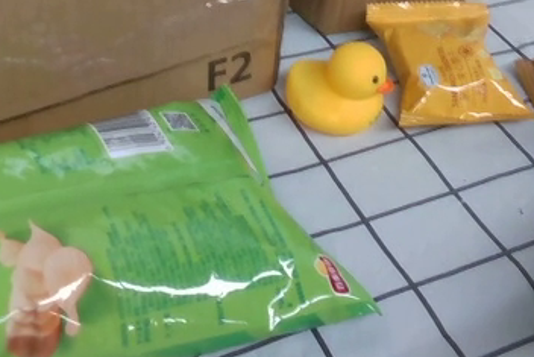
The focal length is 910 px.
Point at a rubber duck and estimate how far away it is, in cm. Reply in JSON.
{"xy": [334, 96], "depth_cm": 45.7}
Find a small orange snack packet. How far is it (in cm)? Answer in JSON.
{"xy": [452, 82], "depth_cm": 46.9}
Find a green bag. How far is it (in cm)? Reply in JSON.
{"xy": [125, 245], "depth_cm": 32.8}
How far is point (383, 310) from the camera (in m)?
0.383
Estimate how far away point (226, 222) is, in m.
0.354
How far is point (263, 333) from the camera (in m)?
0.347
